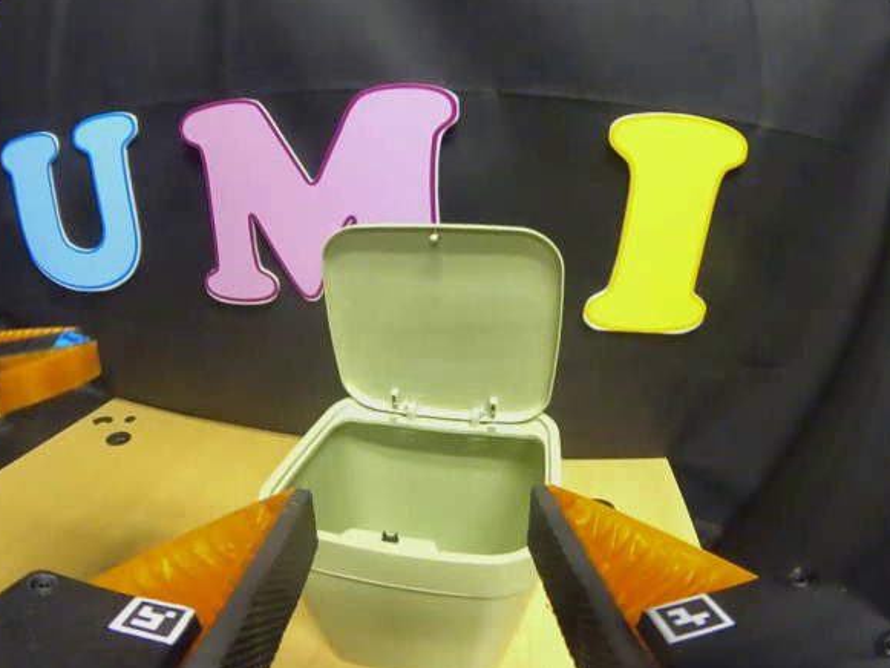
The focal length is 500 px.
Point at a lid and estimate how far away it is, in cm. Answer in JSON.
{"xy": [441, 293], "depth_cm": 37.2}
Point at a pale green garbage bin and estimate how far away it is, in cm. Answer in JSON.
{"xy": [422, 458], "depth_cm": 45.6}
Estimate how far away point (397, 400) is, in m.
0.424
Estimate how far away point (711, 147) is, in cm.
43.9
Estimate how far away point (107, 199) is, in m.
0.607
